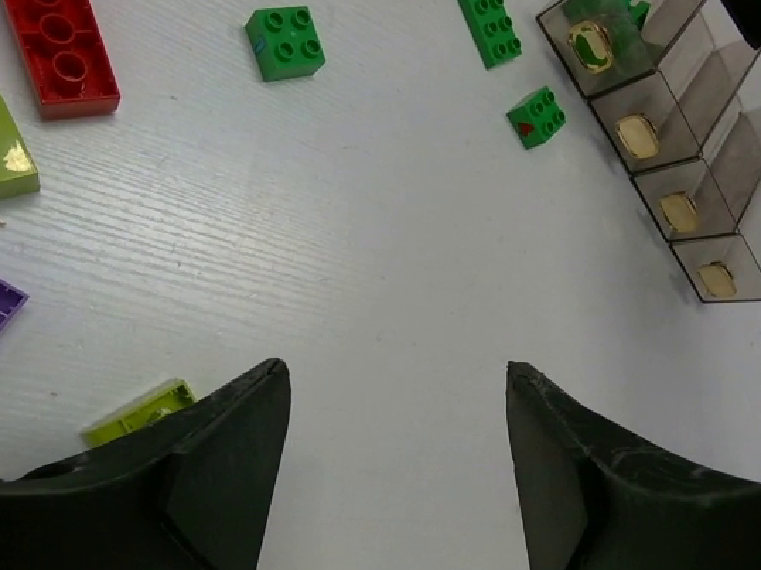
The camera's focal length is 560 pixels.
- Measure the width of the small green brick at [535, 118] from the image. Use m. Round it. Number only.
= 0.03
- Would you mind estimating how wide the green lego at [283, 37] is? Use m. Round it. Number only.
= 0.04
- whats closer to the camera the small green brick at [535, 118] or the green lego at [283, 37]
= green lego
